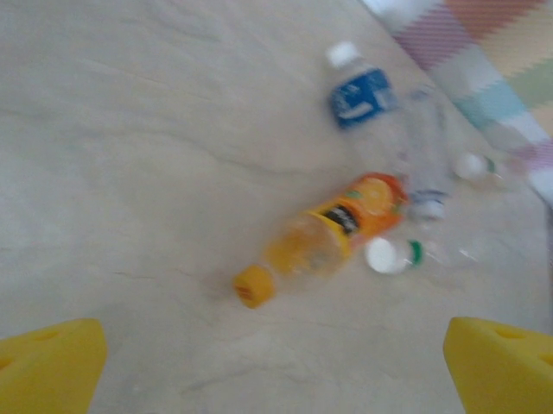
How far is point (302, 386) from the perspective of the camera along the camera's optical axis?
0.303 m

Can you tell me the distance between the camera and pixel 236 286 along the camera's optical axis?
0.257 metres

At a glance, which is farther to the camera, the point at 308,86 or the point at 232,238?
the point at 308,86

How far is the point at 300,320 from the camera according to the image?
316 millimetres

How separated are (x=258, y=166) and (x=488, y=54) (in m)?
0.436

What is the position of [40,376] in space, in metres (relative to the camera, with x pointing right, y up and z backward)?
(-0.048, -0.035, -0.069)

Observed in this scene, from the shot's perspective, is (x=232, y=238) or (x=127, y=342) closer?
(x=127, y=342)

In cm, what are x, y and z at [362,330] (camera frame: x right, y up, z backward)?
(9.6, -13.0, -35.8)

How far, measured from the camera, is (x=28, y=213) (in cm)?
21.5

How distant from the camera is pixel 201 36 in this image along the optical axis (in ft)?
1.047

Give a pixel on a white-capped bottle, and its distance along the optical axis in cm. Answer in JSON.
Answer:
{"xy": [393, 256], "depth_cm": 34.4}

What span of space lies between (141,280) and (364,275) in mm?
238

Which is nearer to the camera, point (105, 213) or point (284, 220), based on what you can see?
point (105, 213)

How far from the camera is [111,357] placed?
225 mm

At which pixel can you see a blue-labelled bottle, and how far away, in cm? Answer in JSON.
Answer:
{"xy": [363, 95], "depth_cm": 35.9}

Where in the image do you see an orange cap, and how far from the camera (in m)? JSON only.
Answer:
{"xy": [254, 286], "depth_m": 0.246}

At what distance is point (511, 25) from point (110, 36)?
1.701ft

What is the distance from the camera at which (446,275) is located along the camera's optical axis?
46.9 centimetres

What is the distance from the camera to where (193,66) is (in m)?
0.308

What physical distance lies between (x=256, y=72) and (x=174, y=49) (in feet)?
0.282
